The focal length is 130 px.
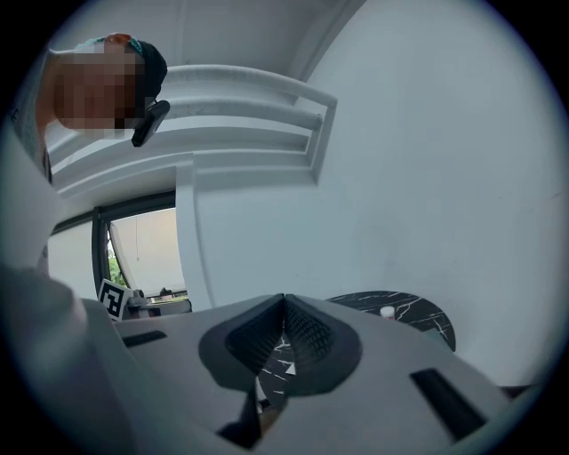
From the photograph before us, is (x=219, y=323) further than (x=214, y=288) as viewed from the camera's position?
No

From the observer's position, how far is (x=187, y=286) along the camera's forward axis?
56.5cm

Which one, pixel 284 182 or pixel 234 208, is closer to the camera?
pixel 234 208

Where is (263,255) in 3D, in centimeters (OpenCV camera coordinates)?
(-13.6, 18.2, 80.2)

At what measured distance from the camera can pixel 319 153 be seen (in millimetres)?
1010

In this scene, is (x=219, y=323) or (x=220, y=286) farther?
(x=220, y=286)

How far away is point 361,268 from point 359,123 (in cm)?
93.1

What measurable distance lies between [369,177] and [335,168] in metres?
0.29

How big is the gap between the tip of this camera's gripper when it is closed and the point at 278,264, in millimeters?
742

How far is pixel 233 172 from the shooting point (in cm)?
85.9

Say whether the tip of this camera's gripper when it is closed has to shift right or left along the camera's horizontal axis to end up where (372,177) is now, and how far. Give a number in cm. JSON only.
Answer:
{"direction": "right", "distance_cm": 50.0}

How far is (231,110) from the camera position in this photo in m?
0.64

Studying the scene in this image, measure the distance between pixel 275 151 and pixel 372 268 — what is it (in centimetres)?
114.5

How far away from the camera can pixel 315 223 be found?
1.01m

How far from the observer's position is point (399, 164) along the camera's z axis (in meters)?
0.50

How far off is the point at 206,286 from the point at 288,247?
1.766 ft

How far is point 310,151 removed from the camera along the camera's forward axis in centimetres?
110.2

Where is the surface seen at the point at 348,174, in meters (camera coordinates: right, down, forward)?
(0.413, -0.341, 0.812)

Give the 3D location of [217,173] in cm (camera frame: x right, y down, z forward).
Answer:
(-46.1, -35.2, 81.3)

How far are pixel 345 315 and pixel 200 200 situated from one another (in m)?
0.89

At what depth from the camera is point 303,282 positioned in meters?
0.85

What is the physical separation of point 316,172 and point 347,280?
3.025 ft

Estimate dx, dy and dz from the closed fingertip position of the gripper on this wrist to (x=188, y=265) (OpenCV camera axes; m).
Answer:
(-0.498, 0.153, 0.489)

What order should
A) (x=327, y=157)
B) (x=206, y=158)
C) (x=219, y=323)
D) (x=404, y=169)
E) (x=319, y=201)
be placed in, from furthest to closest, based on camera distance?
(x=319, y=201)
(x=327, y=157)
(x=206, y=158)
(x=404, y=169)
(x=219, y=323)

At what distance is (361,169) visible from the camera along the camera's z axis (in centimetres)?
71.3

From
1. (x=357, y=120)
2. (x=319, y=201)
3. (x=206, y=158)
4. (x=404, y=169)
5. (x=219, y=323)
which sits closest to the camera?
(x=219, y=323)

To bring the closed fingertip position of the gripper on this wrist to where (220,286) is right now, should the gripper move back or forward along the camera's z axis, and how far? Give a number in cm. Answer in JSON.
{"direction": "forward", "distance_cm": 55.8}
